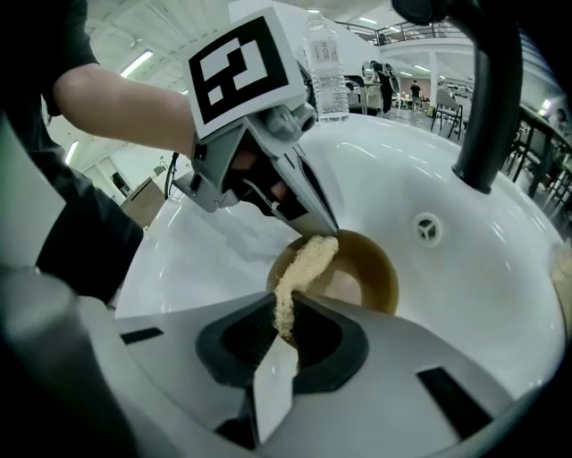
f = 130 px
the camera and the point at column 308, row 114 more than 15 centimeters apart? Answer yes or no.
no

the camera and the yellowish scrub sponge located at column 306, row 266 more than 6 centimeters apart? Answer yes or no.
yes

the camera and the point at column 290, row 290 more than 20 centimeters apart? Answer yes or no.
no

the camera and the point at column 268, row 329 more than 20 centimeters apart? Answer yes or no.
no

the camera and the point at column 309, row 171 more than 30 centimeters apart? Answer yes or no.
no

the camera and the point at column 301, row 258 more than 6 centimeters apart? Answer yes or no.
yes

